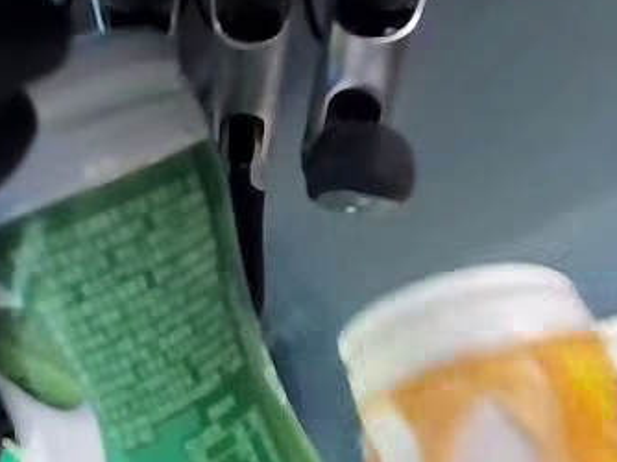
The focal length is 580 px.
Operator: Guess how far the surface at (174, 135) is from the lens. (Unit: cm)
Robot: approximately 8.7cm
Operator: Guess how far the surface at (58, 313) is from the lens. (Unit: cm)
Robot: approximately 8.1cm
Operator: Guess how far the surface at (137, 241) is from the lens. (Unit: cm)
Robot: approximately 8.4cm
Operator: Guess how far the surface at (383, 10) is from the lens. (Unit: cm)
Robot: approximately 11.3cm
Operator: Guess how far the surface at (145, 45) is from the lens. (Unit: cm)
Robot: approximately 8.4cm
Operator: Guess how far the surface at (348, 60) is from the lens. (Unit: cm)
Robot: approximately 11.6cm
